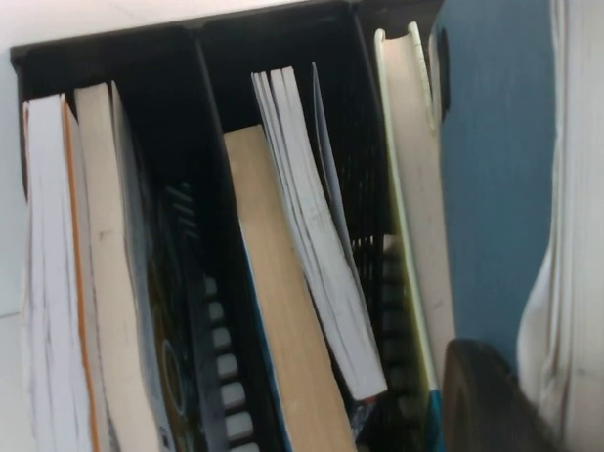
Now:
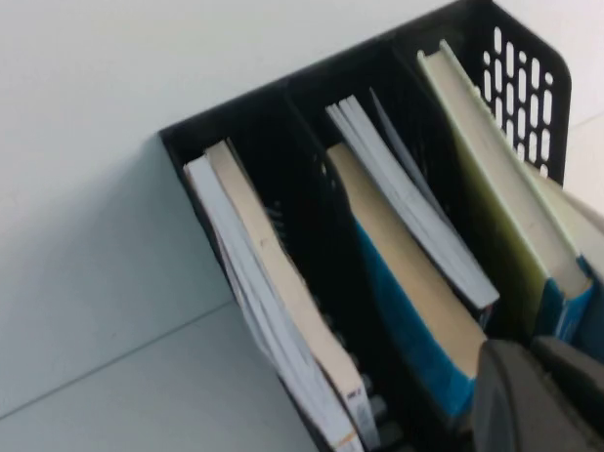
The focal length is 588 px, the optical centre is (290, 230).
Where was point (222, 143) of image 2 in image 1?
[102, 86]
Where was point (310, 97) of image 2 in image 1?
[232, 55]
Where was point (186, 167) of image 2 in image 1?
[26, 105]
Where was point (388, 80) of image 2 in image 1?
[344, 60]
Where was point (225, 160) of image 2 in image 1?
[96, 110]
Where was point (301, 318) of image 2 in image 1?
[111, 353]
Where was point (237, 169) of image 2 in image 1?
[107, 125]
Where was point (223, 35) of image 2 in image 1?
out of view
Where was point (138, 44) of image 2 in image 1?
out of view
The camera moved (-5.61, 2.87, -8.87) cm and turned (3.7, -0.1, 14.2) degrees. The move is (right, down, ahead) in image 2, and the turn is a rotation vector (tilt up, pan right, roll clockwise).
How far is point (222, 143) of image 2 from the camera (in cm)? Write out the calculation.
In image 1: (102, 86)
Lens distortion: small
Corrected for the turn = (102, 86) rotated by (-3.7, 0.1, -14.2) degrees = (81, 175)
Disparity in x = 81 - 222 = -141 px
Pixels from centre = 81 - 290 = -209 px
Depth = (focal length · move right - pixels from centre · move ahead) / disparity = (588 · (-5.61) - (-209) · (-8.87)) / (-141) = (-3298.68 - 1853.83) / (-141) = -5152.51 / (-141) = 36.5 cm
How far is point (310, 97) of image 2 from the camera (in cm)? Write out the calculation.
In image 1: (232, 55)
Lens distortion: small
Corrected for the turn = (232, 55) rotated by (-3.7, 0.1, -14.2) degrees = (198, 114)
Disparity in x = 198 - 310 = -112 px
Pixels from centre = 198 - 290 = -92 px
Depth = (focal length · move right - pixels from centre · move ahead) / disparity = (588 · (-5.61) - (-92) · (-8.87)) / (-112) = (-3298.68 - 816.04) / (-112) = -4114.72 / (-112) = 36.7 cm
